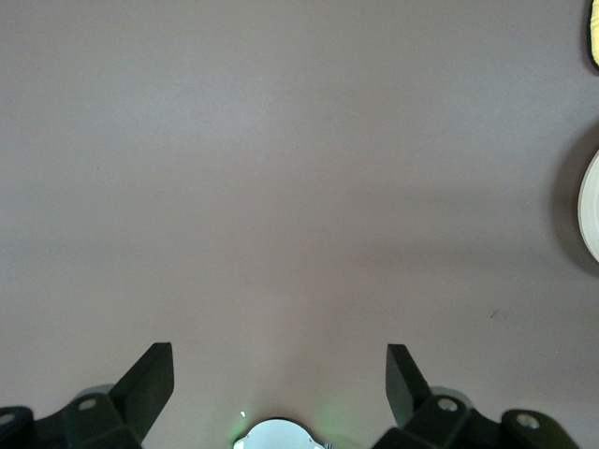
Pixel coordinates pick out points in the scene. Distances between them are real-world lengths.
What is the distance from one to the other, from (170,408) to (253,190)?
0.484 m

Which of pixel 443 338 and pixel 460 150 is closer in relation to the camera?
pixel 460 150

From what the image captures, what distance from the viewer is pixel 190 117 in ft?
1.988

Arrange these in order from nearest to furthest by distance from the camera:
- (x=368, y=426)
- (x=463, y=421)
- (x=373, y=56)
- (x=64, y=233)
1. (x=463, y=421)
2. (x=373, y=56)
3. (x=64, y=233)
4. (x=368, y=426)

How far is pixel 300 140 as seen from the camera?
59.7 cm

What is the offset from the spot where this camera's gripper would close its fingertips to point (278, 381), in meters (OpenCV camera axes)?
(-0.037, 0.235, 0.540)

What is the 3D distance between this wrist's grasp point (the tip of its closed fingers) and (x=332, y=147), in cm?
48.0

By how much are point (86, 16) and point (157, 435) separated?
0.798 m

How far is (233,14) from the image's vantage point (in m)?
0.566

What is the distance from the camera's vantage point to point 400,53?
1.844 ft

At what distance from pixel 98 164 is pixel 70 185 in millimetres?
69

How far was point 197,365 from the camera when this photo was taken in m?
0.709

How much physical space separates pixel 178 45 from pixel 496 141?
0.538 m

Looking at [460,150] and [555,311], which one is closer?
[460,150]

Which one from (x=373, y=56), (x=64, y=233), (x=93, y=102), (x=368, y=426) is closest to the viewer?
(x=373, y=56)

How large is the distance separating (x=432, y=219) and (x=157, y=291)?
1.692 feet

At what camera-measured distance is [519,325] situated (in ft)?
2.122

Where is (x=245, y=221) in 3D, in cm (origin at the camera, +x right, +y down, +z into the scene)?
(-10.0, -1.3, 63.9)

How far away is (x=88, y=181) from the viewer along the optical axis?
25.32 inches

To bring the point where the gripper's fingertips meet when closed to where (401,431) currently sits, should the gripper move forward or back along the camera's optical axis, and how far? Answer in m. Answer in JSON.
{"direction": "back", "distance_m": 0.074}

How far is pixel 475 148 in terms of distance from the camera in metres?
0.586

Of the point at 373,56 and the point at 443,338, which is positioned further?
the point at 443,338

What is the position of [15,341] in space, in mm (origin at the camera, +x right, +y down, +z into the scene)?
(-579, 229, 726)

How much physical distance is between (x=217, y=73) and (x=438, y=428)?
0.604 metres

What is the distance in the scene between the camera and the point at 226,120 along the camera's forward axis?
0.603 meters

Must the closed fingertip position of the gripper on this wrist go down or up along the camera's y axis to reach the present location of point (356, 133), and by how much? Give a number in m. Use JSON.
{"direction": "up", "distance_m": 0.217}

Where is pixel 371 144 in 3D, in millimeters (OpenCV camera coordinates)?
(112, -137, 592)
